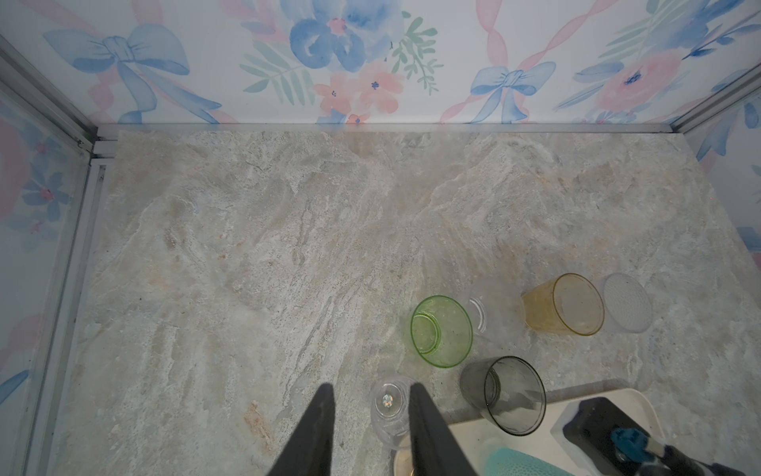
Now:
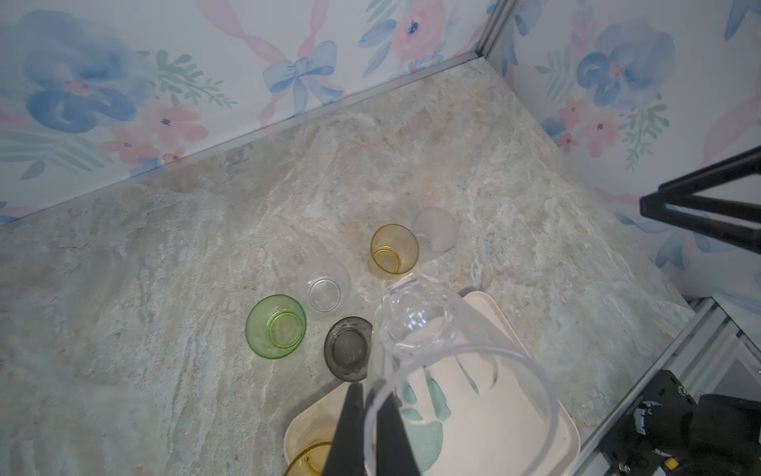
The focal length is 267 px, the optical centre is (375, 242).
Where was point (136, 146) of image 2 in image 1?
[339, 97]
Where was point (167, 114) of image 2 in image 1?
[380, 78]
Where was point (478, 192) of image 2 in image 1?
[651, 278]
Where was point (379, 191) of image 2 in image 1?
[544, 231]
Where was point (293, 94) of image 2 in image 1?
[486, 101]
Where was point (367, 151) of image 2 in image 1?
[539, 185]
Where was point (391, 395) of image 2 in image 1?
moved
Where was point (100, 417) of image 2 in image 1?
[234, 336]
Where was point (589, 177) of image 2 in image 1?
out of view
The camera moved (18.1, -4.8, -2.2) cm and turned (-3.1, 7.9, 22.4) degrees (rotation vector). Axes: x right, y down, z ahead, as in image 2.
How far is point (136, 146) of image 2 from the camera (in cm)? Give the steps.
In image 1: (339, 97)
Lens distortion: small, but non-square pixels can throw off triangulation
Depth by eye ~ 42.6 cm
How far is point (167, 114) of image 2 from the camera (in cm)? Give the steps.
In image 1: (380, 78)
Lens distortion: small, but non-square pixels can throw off triangulation
Depth by eye ~ 41.6 cm
